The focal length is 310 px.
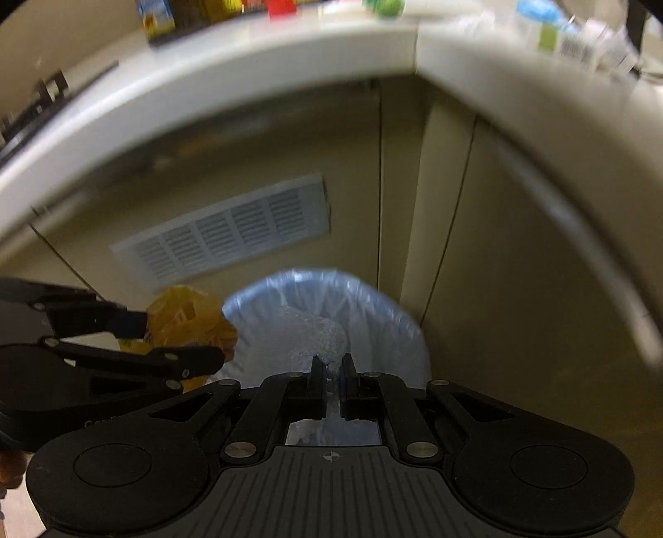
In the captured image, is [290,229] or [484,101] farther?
[290,229]

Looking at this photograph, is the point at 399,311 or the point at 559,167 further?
the point at 399,311

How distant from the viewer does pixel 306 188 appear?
28.4 centimetres

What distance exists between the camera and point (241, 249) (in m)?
0.323

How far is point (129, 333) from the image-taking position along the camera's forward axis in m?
0.160

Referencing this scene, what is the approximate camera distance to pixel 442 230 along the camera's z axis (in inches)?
11.69

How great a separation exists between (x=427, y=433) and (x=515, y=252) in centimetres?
18.0

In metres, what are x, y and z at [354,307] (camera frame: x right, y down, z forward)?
(0.027, 0.021, 0.329)

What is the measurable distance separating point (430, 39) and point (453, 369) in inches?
13.78

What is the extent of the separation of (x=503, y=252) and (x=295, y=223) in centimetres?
20.3

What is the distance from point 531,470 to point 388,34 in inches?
9.58

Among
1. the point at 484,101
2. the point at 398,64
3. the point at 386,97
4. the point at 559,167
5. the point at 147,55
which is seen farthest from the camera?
the point at 147,55

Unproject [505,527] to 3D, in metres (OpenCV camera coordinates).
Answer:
(0.029, 0.039, 0.033)

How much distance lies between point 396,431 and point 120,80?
0.369 m

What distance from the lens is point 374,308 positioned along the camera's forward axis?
0.314 meters

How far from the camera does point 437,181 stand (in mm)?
274

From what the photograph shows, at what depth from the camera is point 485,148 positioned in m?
0.183

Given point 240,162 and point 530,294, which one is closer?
point 530,294

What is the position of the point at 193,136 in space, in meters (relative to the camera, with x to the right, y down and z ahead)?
(-0.106, -0.118, 0.205)

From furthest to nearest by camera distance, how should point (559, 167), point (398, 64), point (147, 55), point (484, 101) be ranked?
1. point (147, 55)
2. point (398, 64)
3. point (484, 101)
4. point (559, 167)

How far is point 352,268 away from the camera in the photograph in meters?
0.407

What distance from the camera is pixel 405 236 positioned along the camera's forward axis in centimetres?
38.3
